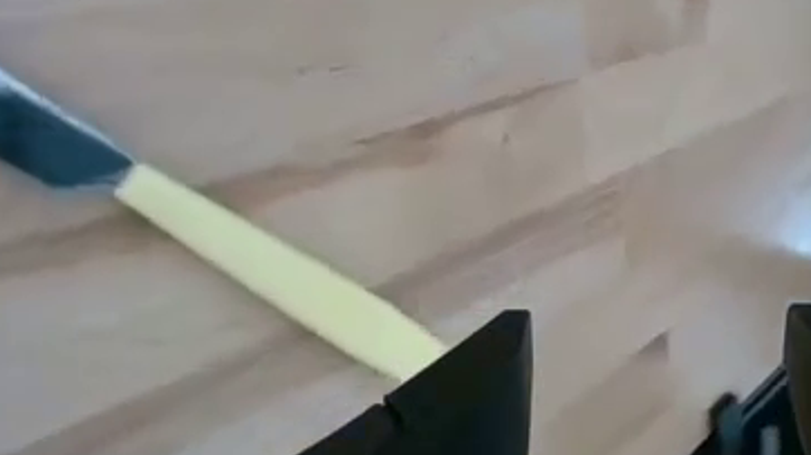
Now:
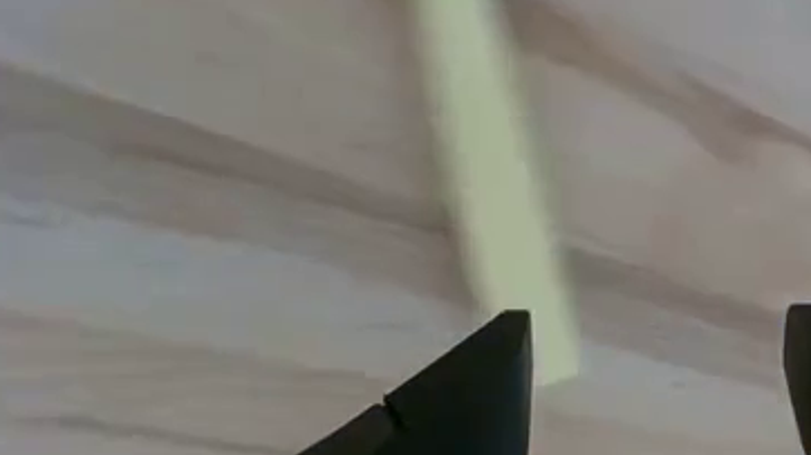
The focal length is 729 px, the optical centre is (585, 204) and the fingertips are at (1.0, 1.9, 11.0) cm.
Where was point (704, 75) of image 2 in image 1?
[372, 130]
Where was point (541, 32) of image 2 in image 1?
[252, 193]
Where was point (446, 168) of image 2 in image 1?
[275, 302]
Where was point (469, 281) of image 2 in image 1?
[343, 350]
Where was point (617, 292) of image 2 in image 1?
[430, 284]
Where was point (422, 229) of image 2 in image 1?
[292, 344]
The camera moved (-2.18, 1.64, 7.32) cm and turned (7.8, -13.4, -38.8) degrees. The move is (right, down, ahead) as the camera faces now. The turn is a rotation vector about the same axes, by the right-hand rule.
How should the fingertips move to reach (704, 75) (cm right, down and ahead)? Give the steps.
Same point in image 1: (372, 130)
Lens distortion: small
With the camera's turn undone = (372, 130) rotated by (-7.8, 13.4, 38.8) degrees = (594, 166)
Shift in x = 594 - 704 = -110 px
Pixels from centre = 594 - 585 = 9 px
Depth = (focal length * move right - pixels from centre * move ahead) / shift = (729 * (-2.18) - 9 * 7.32) / (-110) = (-1589.22 - 65.88) / (-110) = -1655.1 / (-110) = 15.0 cm
Right of the camera = (x - centre x) * depth / focal length = (704 - 585) * 15.0 / 729 = 2.4 cm
Down from the camera = (y - centre y) * depth / focal length = (75 - 204) * 15.0 / 729 = -2.7 cm
From the fingertips = (right, down, depth) - fingertips = (2.4, -2.7, 15.0) - (1.0, 1.9, 11.0) = (1.4, -4.6, 4.0) cm
Between the fingers? no
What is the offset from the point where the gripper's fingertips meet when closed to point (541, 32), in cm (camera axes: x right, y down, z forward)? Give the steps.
Same point in image 1: (252, 193)
Lens distortion: small
With the camera's turn undone = (252, 193) rotated by (-7.8, 13.4, 38.8) degrees = (474, 145)
Shift in y = 145 - 32 = 113 px
Pixels from centre = 145 - 204 = -59 px
Depth = (focal length * move down - pixels from centre * move ahead) / shift = (729 * 1.64 - (-59) * 7.32) / 113 = (1195.56 - (-431.88)) / 113 = 1627.44 / 113 = 14.4 cm
Right of the camera = (x - centre x) * depth / focal length = (541 - 585) * 14.4 / 729 = -0.9 cm
Down from the camera = (y - centre y) * depth / focal length = (32 - 204) * 14.4 / 729 = -3.4 cm
From the fingertips = (right, down, depth) - fingertips = (-0.9, -3.4, 14.4) - (1.0, 1.9, 11.0) = (-1.9, -5.3, 3.4) cm
Between the fingers? no
